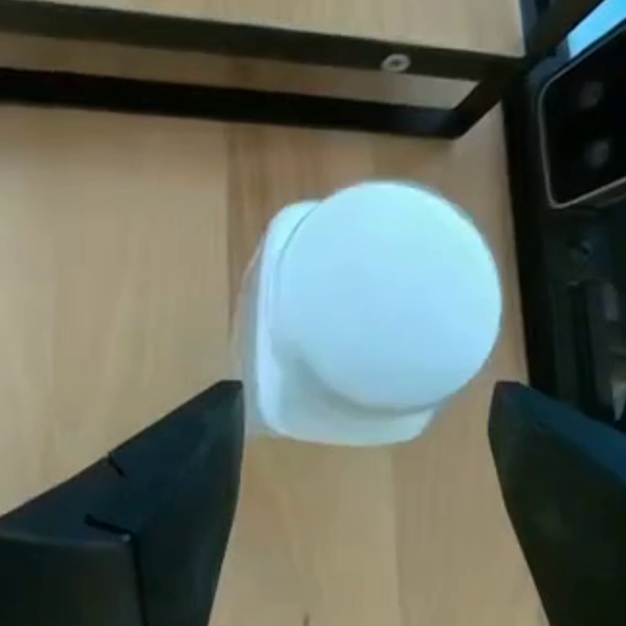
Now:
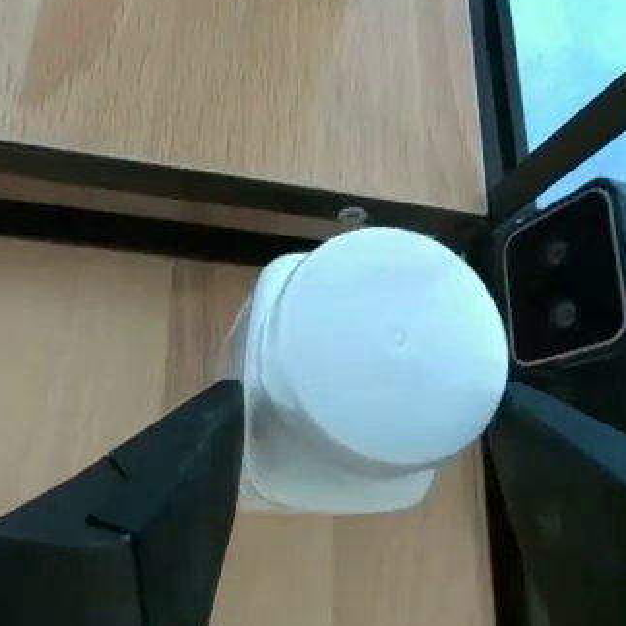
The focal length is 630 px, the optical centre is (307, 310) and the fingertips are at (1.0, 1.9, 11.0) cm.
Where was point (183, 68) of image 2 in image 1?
out of view
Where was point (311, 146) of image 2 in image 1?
out of view
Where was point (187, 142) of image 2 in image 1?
out of view
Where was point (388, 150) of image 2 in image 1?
out of view
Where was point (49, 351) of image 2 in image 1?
[122, 220]
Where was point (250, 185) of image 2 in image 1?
[296, 37]
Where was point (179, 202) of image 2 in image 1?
[227, 59]
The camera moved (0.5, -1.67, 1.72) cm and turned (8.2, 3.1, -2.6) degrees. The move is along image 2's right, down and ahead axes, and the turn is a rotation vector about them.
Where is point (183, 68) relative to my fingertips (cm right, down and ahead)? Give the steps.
Match in image 1: out of view, so can't triangulate
Depth by eye ≈ 15.2 cm
Right of the camera = (x - centre x) × depth / focal length = (183 - 307) × 15.2 / 630 = -3.0 cm
Down from the camera = (y - centre y) × depth / focal length = (68 - 310) × 15.2 / 630 = -5.8 cm
Offset = (right, down, depth) - fingertips = (-3.0, -5.8, 15.2) - (1.0, 1.9, 11.0) = (-4.0, -7.7, 4.2) cm
Would the fingertips close on that exact spot? no
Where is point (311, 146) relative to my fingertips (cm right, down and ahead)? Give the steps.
Match in image 1: out of view, so can't triangulate
Depth by eye ≈ 15.6 cm
Right of the camera = (x - centre x) × depth / focal length = (311 - 307) × 15.6 / 630 = 0.1 cm
Down from the camera = (y - centre y) × depth / focal length = (146 - 310) × 15.6 / 630 = -4.1 cm
Offset = (right, down, depth) - fingertips = (0.1, -4.1, 15.6) - (1.0, 1.9, 11.0) = (-0.9, -6.0, 4.6) cm
Would the fingertips close on that exact spot? no
